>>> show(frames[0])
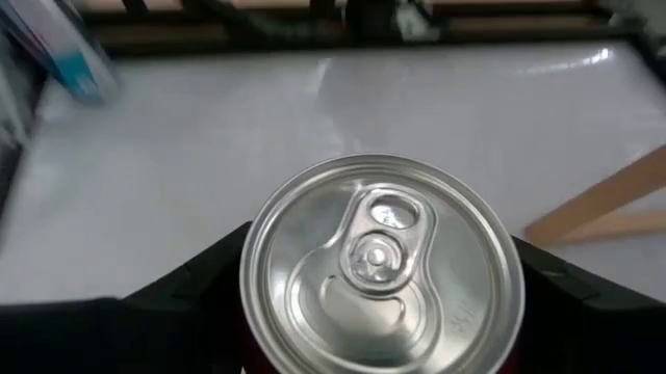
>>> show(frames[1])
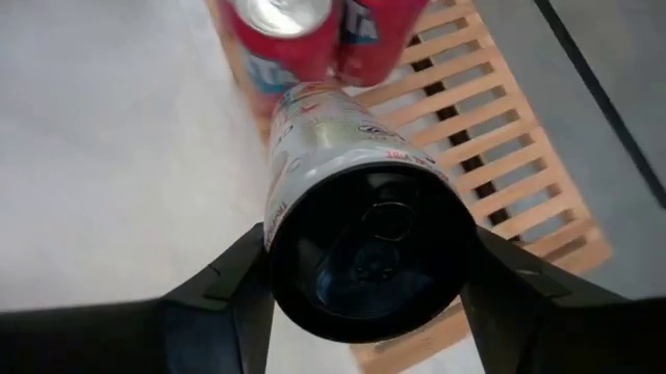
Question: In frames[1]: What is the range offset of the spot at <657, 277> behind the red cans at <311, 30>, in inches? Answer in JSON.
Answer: {"answer_in": 46.5}

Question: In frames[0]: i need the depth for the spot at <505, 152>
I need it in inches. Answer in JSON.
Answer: {"answer_in": 14.5}

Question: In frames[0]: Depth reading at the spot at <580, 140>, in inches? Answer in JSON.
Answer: {"answer_in": 15.1}

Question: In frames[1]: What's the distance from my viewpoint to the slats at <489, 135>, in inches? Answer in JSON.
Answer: {"answer_in": 12.6}

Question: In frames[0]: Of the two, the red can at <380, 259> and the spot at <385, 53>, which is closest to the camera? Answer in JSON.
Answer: {"answer": "red can at <380, 259>"}

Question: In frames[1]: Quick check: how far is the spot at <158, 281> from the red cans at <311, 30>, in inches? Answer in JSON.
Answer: {"answer_in": 15.0}

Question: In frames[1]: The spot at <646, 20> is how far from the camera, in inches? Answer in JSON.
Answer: {"answer_in": 61.6}

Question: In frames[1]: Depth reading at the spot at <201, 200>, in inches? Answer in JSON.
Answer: {"answer_in": 17.9}

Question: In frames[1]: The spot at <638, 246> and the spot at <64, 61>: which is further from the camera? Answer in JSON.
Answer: {"answer": "spot at <638, 246>"}

